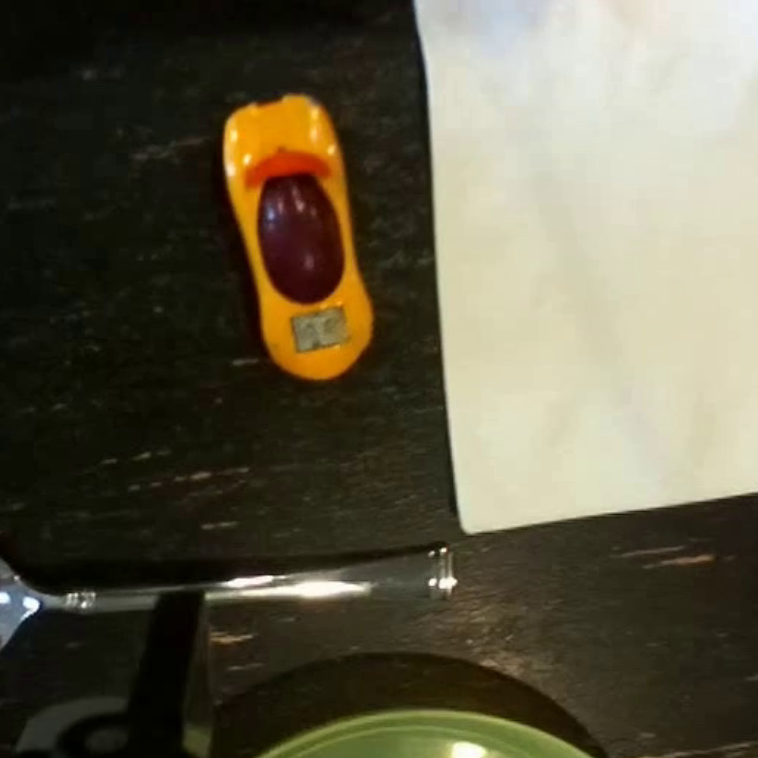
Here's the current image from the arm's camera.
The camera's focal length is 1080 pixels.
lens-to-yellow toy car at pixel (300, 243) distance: 28.4 centimeters
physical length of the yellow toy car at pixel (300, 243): 7.4 centimeters
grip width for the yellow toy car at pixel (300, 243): 2.8 centimeters
